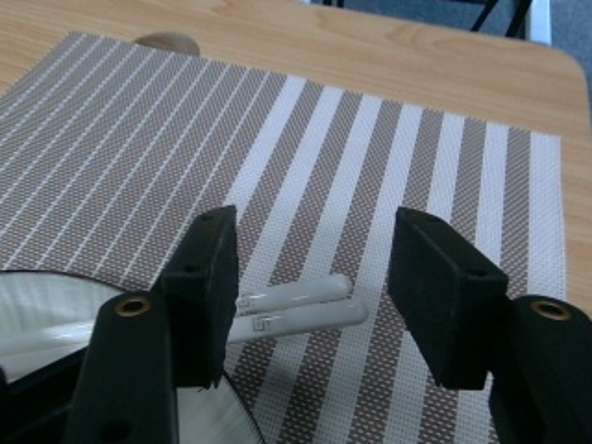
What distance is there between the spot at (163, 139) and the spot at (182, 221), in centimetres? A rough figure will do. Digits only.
5
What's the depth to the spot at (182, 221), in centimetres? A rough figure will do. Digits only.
18
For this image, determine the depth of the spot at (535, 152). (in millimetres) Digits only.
210
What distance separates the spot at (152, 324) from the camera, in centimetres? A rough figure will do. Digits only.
6
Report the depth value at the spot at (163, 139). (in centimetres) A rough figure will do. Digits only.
21
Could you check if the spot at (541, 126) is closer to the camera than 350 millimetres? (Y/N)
Y
